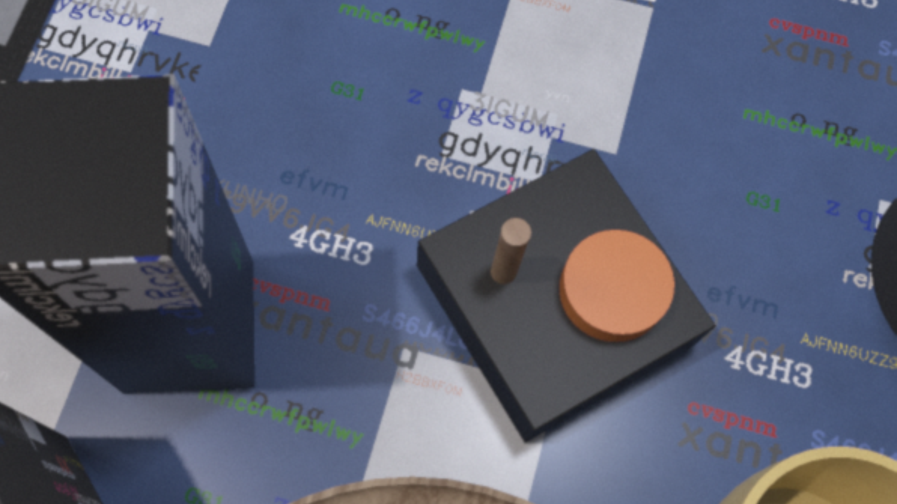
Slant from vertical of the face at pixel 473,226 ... 90°
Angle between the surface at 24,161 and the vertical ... 90°
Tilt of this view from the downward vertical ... 22°
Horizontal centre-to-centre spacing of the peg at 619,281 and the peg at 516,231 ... 4 cm
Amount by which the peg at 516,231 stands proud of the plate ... 3 cm
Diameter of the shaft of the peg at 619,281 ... 3 cm
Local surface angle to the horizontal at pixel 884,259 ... 89°
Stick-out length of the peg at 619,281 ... 1 cm
